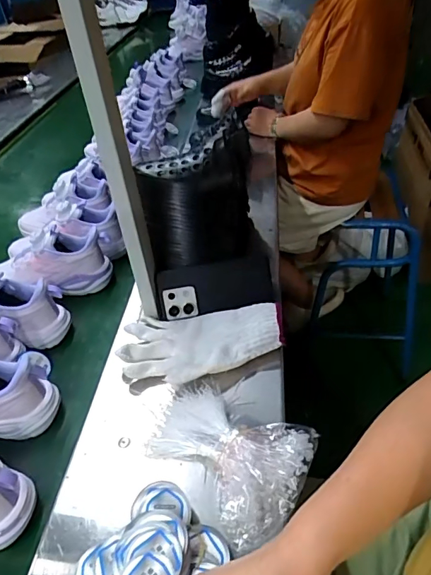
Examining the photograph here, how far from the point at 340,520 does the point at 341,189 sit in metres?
0.838

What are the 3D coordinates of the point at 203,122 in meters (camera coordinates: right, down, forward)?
(-0.034, -0.478, 1.261)

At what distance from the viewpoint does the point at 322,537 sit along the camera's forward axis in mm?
304

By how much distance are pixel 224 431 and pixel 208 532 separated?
9.7cm

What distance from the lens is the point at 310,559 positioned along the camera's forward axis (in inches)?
11.60

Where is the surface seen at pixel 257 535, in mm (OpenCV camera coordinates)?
(38, 224, 392)

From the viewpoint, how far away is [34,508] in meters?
0.466

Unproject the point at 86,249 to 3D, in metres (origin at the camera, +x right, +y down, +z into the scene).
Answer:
(-0.210, -0.063, 0.707)

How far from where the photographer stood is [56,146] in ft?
4.179

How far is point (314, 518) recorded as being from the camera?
0.313 m

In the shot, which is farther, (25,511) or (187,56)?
(187,56)

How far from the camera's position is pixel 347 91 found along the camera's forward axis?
86.3 centimetres

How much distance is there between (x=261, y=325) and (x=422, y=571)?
0.299 m

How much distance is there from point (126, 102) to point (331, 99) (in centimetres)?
67.0

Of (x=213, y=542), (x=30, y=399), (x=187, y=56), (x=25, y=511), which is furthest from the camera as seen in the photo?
(x=187, y=56)

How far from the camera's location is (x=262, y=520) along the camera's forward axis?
15.77 inches

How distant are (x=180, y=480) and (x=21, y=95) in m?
1.707

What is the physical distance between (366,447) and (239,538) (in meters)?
0.147

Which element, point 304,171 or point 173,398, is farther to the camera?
point 304,171

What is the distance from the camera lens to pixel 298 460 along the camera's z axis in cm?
43.1

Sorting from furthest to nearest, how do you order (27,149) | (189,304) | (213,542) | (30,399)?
(27,149) → (189,304) → (30,399) → (213,542)

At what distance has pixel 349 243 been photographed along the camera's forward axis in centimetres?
157.5

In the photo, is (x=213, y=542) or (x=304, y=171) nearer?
(x=213, y=542)
